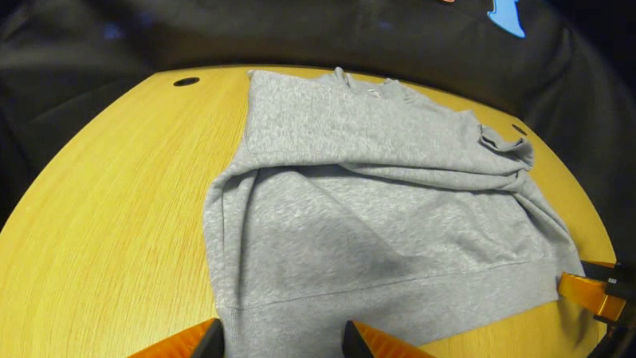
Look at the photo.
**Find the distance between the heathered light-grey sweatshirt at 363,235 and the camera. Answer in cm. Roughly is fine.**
about 18 cm

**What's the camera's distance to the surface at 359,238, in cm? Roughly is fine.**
about 17 cm

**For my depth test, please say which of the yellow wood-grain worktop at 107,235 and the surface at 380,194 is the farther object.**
the surface at 380,194

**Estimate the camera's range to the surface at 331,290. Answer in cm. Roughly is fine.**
about 15 cm

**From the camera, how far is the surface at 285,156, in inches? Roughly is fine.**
about 8 in

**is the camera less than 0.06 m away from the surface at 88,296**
no

